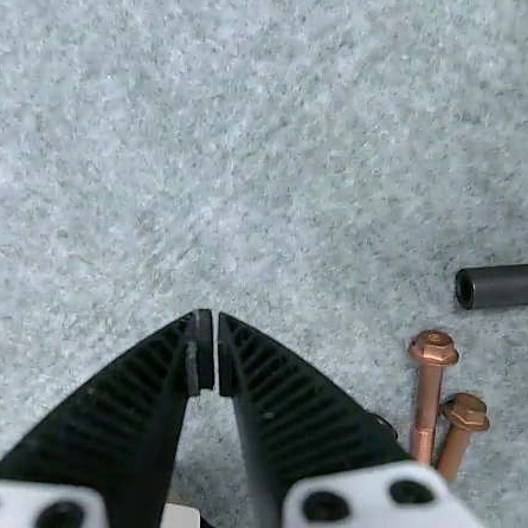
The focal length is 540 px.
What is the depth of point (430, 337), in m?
0.228
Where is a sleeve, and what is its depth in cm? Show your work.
Pixel: (503, 285)
Edges: (502, 265), (505, 307)
Apparent size = sqrt((505 - 502)**2 + (307 - 265)**2) = 42 px
Actual size ~ 1.7 cm
Distance from the camera = focal length * actual size / apparent size = 540 * 1.7 / 42 = 21.9 cm
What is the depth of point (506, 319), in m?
0.238
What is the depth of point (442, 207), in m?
0.219
